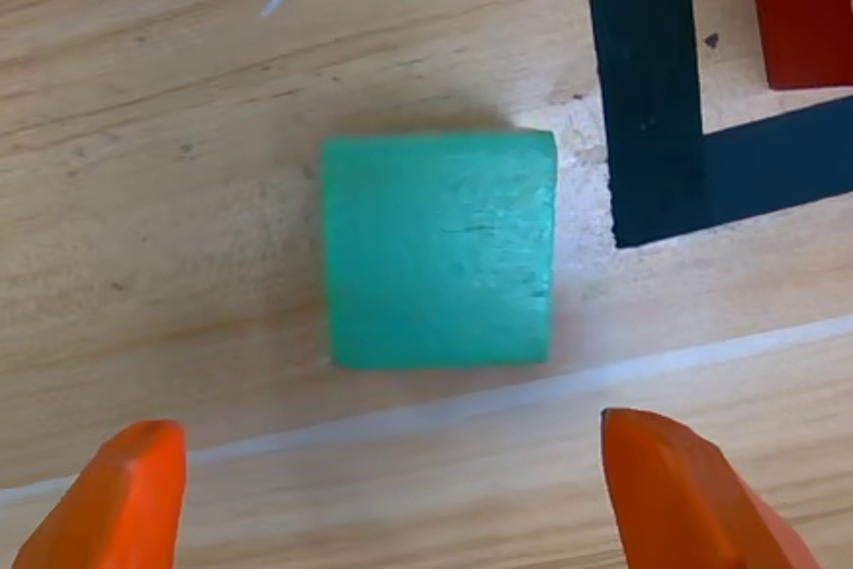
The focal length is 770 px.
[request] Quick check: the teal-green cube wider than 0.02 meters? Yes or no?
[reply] yes
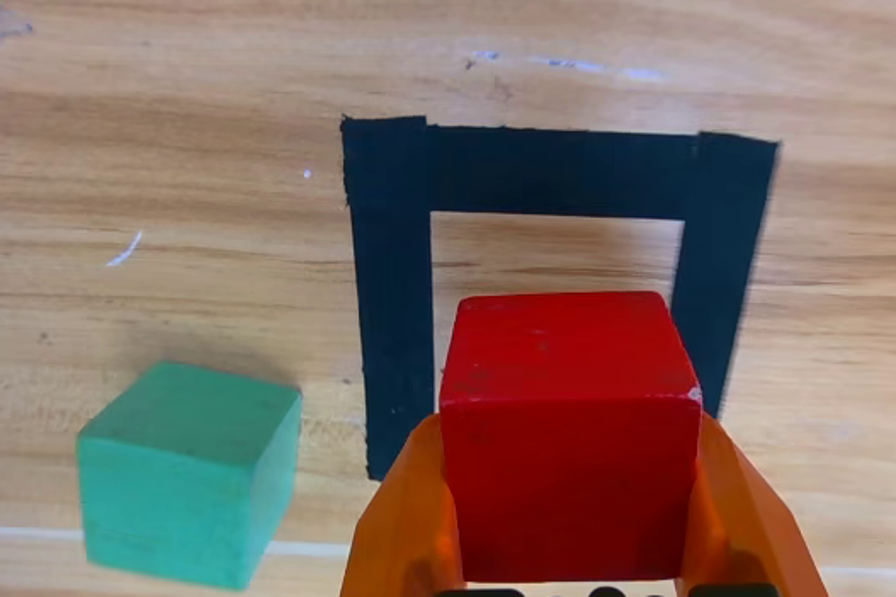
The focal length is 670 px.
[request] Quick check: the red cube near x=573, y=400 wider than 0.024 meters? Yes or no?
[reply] yes
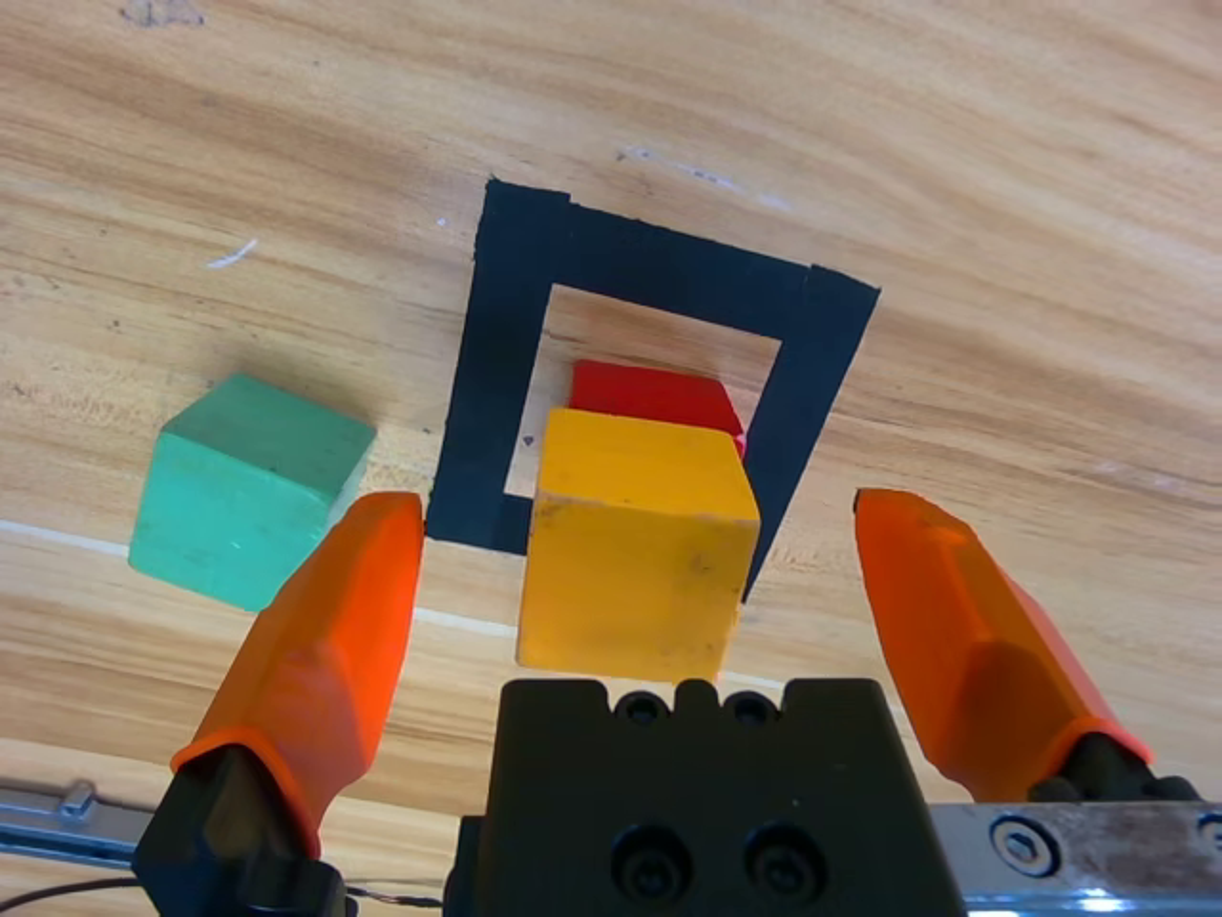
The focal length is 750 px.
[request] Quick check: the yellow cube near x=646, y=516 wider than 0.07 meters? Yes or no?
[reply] no
